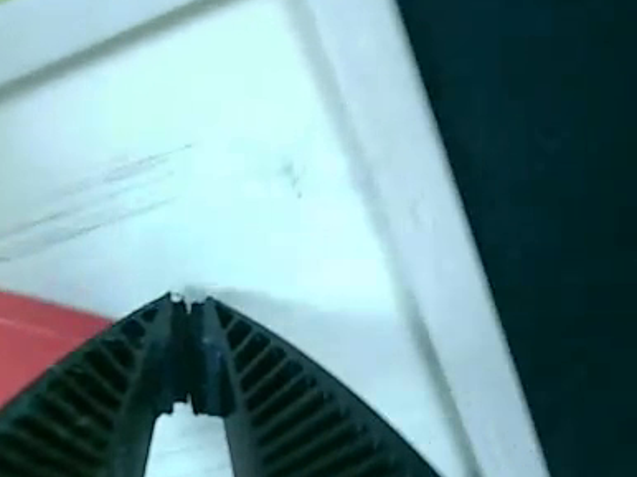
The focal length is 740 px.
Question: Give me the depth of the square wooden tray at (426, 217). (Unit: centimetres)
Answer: 12.1 centimetres

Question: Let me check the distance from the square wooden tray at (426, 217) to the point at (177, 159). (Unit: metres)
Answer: 0.041 metres

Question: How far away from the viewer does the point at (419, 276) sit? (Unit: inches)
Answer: 5.0 inches

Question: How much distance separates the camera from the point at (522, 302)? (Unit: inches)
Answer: 5.3 inches

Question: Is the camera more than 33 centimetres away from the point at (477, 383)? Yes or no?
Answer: no

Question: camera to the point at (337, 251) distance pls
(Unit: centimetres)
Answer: 12.4 centimetres

